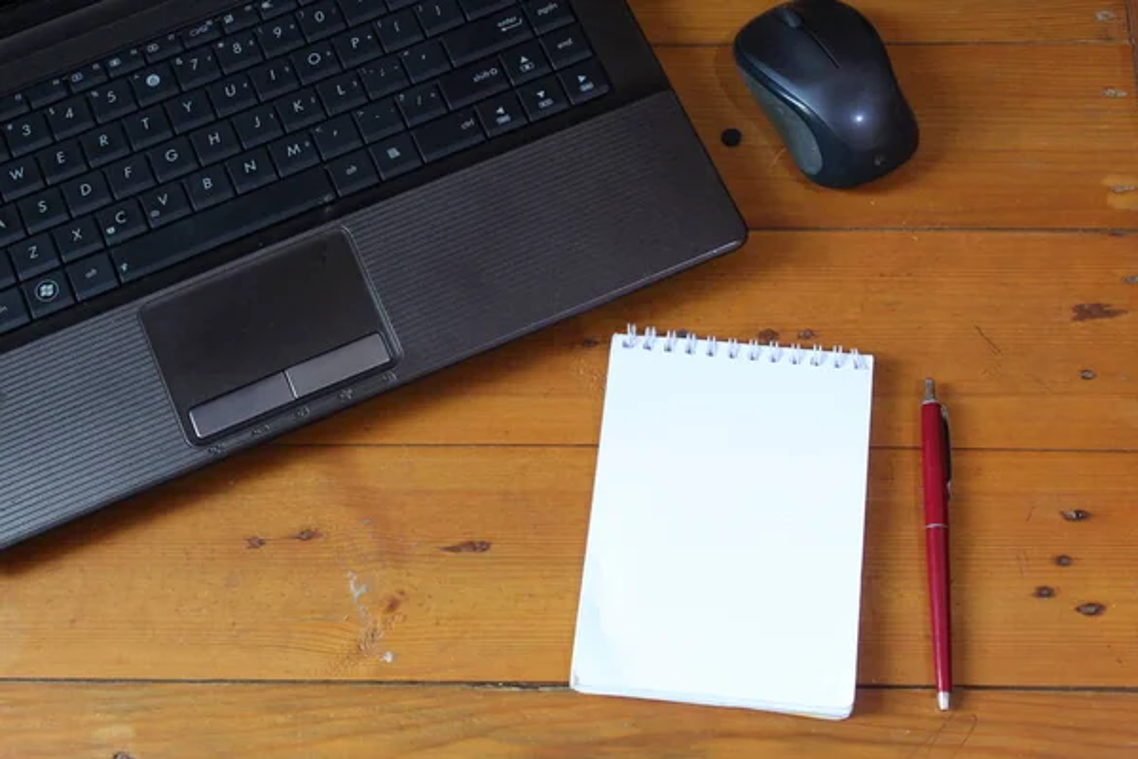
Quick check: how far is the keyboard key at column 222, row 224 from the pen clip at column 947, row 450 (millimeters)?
Going straight from the keyboard key at column 222, row 224 to the pen clip at column 947, row 450 covers 309 millimeters.
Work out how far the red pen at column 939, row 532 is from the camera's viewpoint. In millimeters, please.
Relative to the camera, the red pen at column 939, row 532 sits at a depth of 709 millimeters.
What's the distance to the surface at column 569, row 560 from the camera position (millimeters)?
From where the picture was taken, the surface at column 569, row 560 is about 722 millimeters away.
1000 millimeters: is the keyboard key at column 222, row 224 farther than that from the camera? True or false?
false
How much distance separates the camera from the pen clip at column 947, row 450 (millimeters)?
The camera's distance to the pen clip at column 947, row 450 comes out to 725 millimeters.
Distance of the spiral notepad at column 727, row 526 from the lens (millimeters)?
From where the picture was taken, the spiral notepad at column 727, row 526 is about 715 millimeters away.
